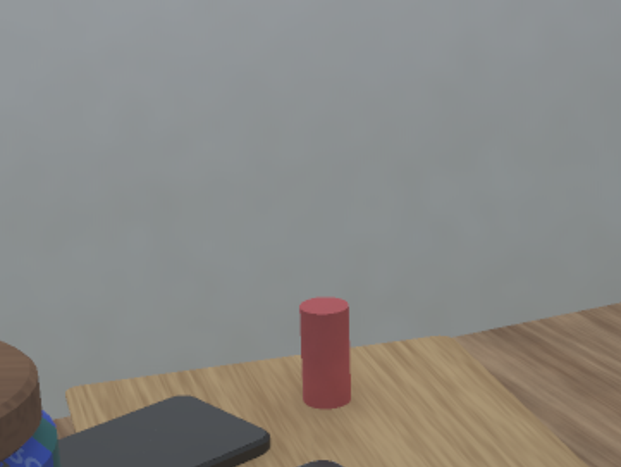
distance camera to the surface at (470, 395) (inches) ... 27.1
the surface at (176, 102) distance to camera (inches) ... 37.8
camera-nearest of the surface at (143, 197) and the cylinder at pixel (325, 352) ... cylinder at pixel (325, 352)
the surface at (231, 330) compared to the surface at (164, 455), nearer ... surface at (164, 455)
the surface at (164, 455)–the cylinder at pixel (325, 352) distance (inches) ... 3.9
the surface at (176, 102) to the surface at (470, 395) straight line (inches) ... 14.4
